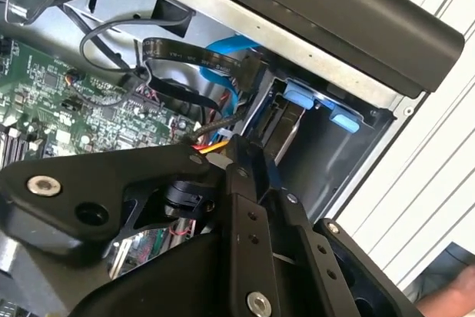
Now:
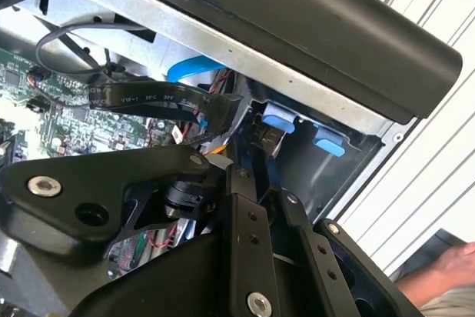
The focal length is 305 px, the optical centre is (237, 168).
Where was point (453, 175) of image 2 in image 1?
[466, 181]
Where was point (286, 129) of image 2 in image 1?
[305, 105]
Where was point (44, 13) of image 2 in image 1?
[92, 11]
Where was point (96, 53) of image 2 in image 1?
[127, 58]
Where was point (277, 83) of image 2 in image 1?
[298, 57]
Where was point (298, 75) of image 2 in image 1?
[316, 50]
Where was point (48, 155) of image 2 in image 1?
[76, 154]
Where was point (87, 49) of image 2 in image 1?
[119, 54]
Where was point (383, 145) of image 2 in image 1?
[395, 118]
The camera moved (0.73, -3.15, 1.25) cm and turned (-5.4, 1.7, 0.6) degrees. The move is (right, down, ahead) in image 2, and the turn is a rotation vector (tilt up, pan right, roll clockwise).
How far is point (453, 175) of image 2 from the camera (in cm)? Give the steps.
In image 1: (466, 181)
Lens distortion: small
Corrected for the turn = (466, 181) rotated by (5.4, -1.7, -0.6) degrees = (452, 150)
Disparity in y = 150 - 175 = -25 px
Pixels from centre = 150 - 168 = -18 px
Depth = (focal length × move down - pixels from centre × move ahead) / disparity = (305 × (-3.15) - (-18) × 1.25) / (-25) = (-960.75 - (-22.5)) / (-25) = -938.25 / (-25) = 37.5 cm
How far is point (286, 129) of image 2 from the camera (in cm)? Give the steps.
In image 1: (305, 105)
Lens distortion: small
Corrected for the turn = (305, 105) rotated by (5.4, -1.7, -0.6) degrees = (296, 74)
Disparity in y = 74 - 129 = -55 px
Pixels from centre = 74 - 168 = -94 px
Depth = (focal length × move down - pixels from centre × move ahead) / disparity = (305 × (-3.15) - (-94) × 1.25) / (-55) = (-960.75 - (-117.5)) / (-55) = -843.25 / (-55) = 15.3 cm
